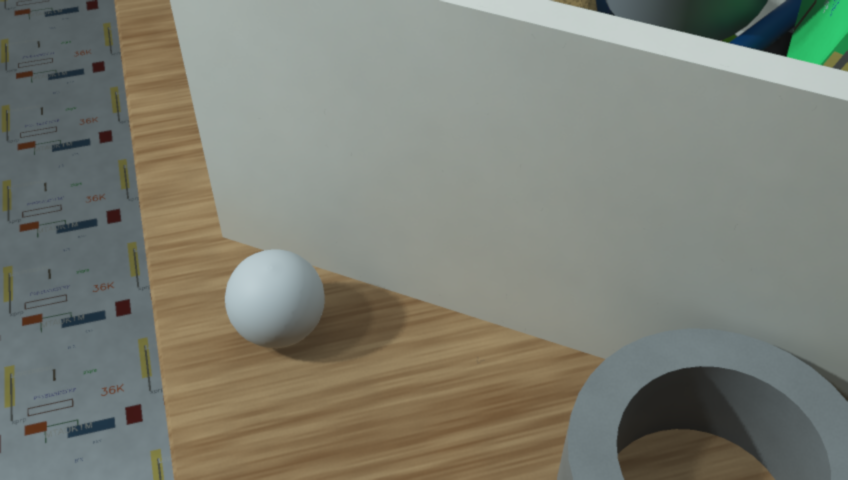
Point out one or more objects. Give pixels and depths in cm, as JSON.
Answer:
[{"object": "ball", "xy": [274, 298], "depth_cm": 42.9}]

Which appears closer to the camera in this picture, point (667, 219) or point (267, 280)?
point (667, 219)

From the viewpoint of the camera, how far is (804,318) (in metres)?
0.391

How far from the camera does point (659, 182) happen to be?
1.207ft

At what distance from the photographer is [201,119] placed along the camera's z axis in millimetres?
440

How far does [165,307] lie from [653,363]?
220 millimetres

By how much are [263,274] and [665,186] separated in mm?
169

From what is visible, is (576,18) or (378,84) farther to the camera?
(378,84)

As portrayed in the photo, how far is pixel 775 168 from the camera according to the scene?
34.4 centimetres

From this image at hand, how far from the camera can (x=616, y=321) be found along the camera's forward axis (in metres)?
0.435

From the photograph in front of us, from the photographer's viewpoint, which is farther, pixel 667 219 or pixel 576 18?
pixel 667 219

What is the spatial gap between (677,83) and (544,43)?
0.148 ft

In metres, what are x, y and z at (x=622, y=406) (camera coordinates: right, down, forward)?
(0.074, 0.062, 0.386)

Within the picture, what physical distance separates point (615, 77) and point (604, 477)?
0.460 feet

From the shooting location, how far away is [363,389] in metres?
0.446

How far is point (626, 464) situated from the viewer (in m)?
0.424

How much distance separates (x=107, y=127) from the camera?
1.672 metres

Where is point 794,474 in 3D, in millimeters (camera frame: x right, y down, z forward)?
(144, 91, 403)
